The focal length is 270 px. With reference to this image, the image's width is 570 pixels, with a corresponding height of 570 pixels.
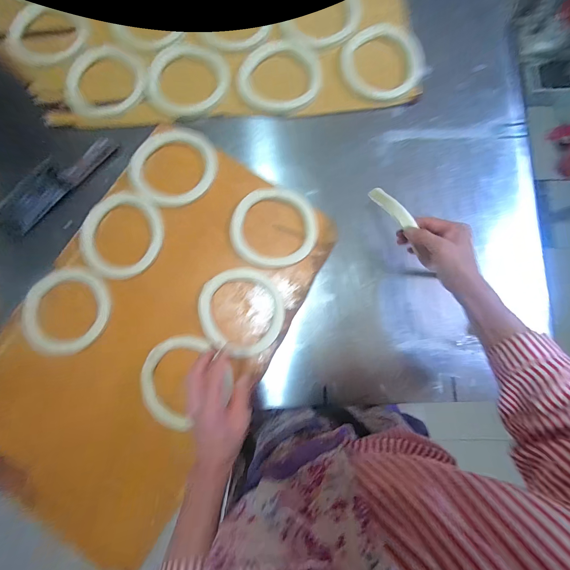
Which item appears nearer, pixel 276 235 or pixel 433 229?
pixel 433 229

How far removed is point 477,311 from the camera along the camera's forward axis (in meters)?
0.35

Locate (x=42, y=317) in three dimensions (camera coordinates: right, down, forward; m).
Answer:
(-0.437, 0.058, 0.488)

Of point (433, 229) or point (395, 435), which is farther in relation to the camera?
point (433, 229)

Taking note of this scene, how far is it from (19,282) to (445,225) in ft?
2.68

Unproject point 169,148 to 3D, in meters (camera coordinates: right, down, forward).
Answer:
(-0.227, -0.269, 0.532)

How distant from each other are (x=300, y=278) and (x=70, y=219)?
489mm

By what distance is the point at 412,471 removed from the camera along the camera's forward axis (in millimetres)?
208

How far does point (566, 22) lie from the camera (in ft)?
3.85

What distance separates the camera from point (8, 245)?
564 mm

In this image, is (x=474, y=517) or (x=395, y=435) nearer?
(x=474, y=517)

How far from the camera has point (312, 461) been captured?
0.865 ft

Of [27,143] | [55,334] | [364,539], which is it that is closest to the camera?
[364,539]

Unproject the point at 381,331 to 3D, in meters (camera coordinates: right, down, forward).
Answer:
(0.178, 0.086, 0.502)

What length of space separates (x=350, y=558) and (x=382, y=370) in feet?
1.15

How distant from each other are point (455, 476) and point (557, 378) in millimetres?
199

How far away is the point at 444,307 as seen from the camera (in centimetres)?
49.2

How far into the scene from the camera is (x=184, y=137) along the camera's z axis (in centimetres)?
54.2

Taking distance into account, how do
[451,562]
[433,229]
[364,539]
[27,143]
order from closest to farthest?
[451,562]
[364,539]
[433,229]
[27,143]

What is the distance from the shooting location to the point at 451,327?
489mm

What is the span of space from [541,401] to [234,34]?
84.0 cm

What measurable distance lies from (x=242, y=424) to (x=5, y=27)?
3.078 ft

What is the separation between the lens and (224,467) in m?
0.32
